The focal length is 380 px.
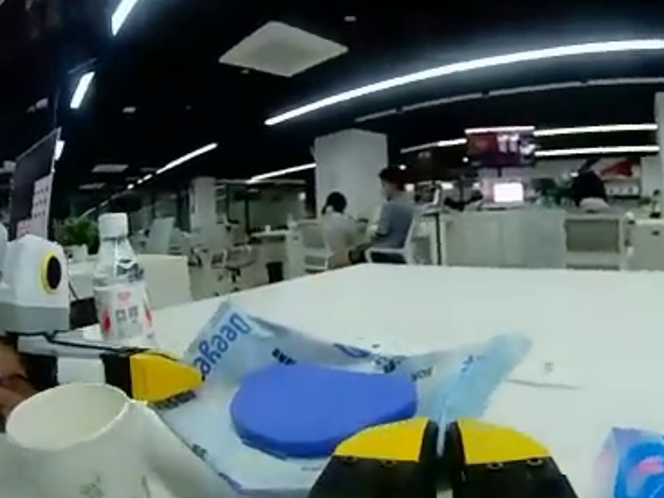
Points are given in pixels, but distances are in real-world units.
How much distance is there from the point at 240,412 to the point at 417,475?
143 mm

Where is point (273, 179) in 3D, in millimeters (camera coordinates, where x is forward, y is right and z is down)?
(5423, -869, -980)

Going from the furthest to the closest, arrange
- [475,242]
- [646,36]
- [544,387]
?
[646,36]
[475,242]
[544,387]

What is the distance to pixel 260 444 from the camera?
0.558 ft

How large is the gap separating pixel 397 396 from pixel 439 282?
0.679m

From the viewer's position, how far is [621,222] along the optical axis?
6.036 ft

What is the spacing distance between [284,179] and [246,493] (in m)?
5.454

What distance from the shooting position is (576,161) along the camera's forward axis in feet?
13.955

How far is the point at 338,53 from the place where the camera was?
3.352 metres

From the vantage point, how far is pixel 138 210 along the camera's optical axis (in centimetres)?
530.7

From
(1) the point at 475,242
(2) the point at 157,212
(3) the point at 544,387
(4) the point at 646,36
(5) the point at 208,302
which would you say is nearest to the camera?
(3) the point at 544,387

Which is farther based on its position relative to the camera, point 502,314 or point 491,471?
point 502,314

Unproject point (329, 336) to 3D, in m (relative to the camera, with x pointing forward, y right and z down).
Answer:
(0.512, -0.006, 0.118)

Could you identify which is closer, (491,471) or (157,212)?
(491,471)

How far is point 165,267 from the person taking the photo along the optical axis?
6.487 feet

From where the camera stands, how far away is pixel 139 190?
17.426ft

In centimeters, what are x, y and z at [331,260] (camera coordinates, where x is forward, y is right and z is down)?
(356.9, -0.8, 10.8)

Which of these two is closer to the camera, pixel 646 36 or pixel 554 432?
pixel 554 432

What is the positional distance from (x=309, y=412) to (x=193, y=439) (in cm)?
6.9

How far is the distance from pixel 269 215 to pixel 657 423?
5371 millimetres

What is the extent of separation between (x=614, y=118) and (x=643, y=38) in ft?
5.407

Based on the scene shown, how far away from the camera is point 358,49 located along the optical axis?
143.46 inches

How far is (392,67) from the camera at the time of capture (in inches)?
158.94
